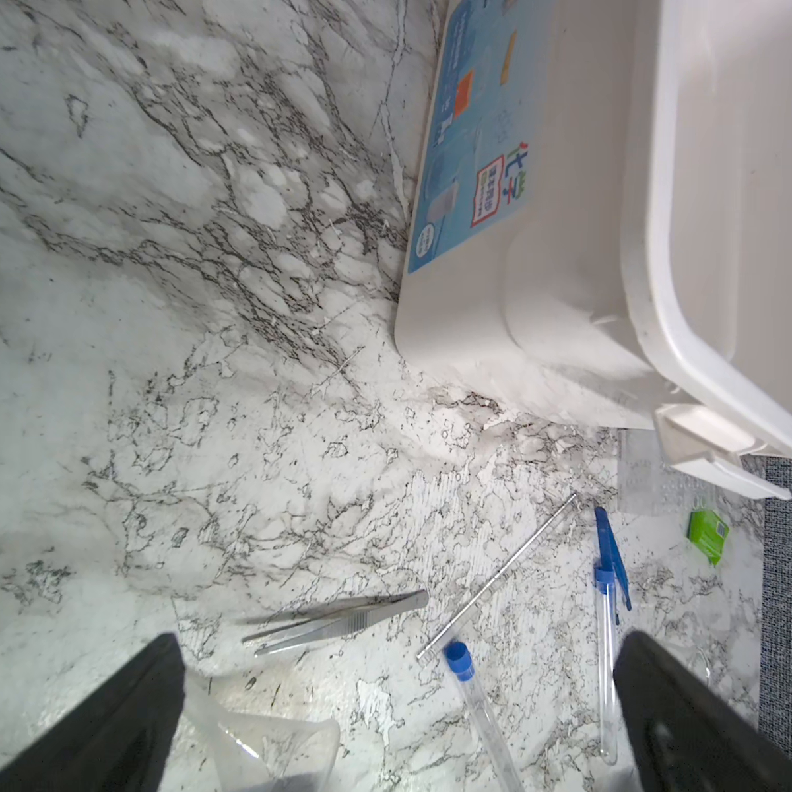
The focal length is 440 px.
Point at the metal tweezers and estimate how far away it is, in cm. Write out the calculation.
Pixel: (360, 617)
Opposite edges: (261, 646), (428, 598)
Apparent size = √((428 - 261)² + (646 - 598)²) = 174 px
Actual size ≈ 10.7 cm
Depth = focal length × actual size / apparent size = 440 × 10.7 / 174 = 27.1 cm
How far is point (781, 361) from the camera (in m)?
0.28
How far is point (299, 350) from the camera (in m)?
0.25
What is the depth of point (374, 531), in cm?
26.9
